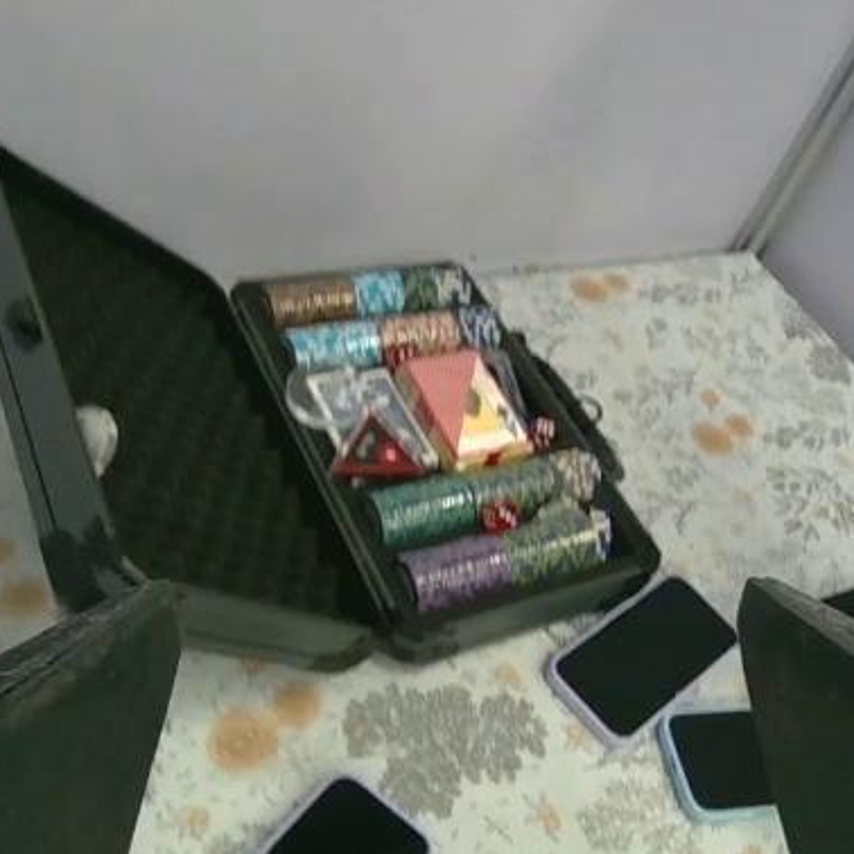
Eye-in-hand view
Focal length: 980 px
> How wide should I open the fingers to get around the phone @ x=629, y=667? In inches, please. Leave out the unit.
2.8
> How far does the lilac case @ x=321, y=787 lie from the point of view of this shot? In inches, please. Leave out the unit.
21.8
